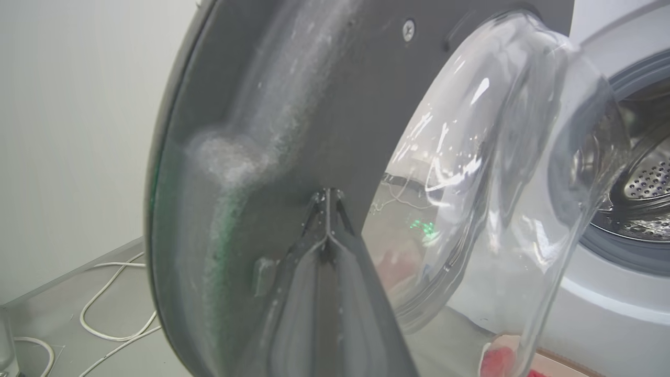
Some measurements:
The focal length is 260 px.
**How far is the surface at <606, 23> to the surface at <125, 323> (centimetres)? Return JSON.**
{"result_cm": 107.3}

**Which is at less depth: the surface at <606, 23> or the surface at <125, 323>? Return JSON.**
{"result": "surface at <606, 23>"}

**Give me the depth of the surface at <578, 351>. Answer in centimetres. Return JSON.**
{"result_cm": 46.6}

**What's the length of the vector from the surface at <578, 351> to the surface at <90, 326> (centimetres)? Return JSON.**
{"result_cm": 108.6}

